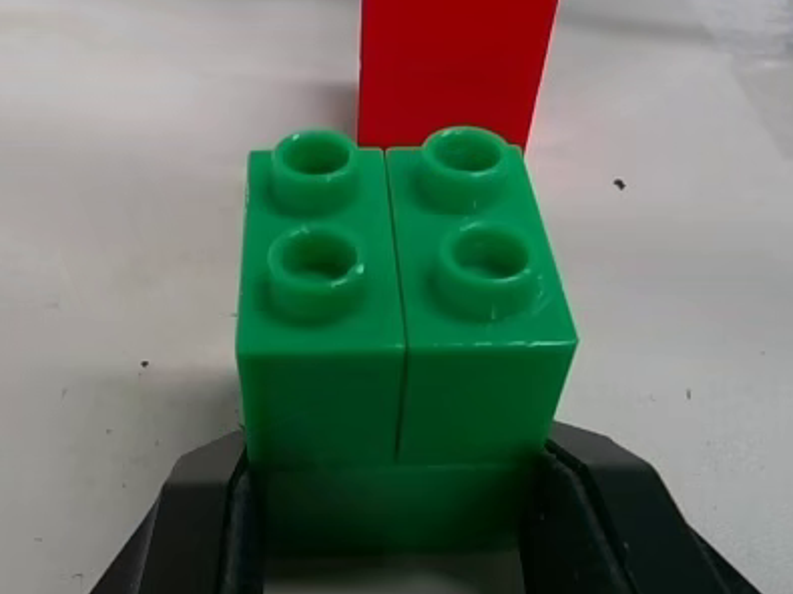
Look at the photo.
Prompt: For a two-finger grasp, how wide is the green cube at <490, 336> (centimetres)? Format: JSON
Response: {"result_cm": 1.6}

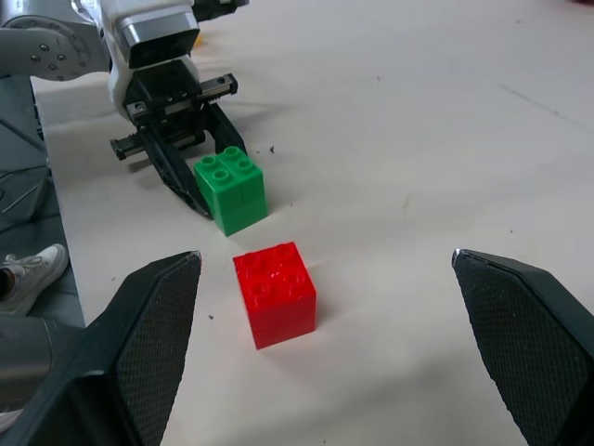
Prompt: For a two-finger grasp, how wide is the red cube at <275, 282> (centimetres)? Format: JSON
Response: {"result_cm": 3.1}

